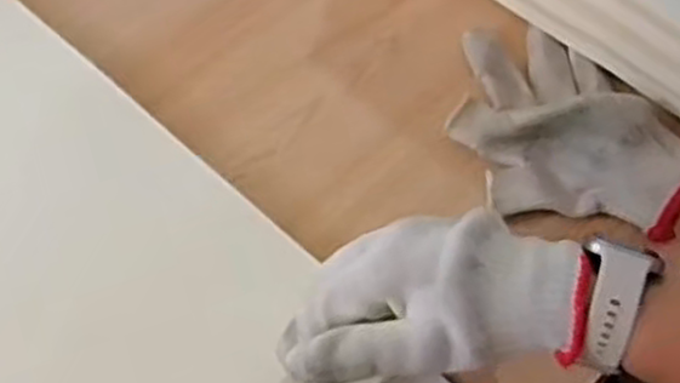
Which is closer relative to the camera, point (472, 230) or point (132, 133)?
point (472, 230)

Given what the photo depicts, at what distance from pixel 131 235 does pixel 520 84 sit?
0.800ft

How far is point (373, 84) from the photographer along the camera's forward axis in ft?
1.861

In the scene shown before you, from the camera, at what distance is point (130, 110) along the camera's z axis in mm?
555

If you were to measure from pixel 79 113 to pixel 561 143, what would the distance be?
0.286m

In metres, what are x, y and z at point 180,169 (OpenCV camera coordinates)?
(-0.090, -0.014, 0.536)

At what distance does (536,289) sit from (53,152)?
29.5cm

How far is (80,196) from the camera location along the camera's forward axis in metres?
0.534

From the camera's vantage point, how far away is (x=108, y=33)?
587 mm

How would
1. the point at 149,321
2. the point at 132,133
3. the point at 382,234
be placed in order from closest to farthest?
1. the point at 382,234
2. the point at 149,321
3. the point at 132,133

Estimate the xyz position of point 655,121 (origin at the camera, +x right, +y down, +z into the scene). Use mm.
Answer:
(186, -41, 520)

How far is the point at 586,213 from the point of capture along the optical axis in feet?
1.673

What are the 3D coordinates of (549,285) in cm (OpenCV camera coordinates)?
(9.3, 4.1, 40.0)

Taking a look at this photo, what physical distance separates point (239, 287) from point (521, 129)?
0.184 meters

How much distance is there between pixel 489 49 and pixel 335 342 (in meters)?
0.243

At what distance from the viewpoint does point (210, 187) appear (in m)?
0.528

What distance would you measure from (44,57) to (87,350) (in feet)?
0.615

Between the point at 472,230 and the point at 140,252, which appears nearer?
the point at 472,230

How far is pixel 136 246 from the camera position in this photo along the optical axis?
1.701 feet

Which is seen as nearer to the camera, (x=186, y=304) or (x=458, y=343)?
(x=458, y=343)

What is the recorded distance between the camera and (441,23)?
0.585m

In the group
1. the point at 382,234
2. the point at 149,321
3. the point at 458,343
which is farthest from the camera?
the point at 149,321

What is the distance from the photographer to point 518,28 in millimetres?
578
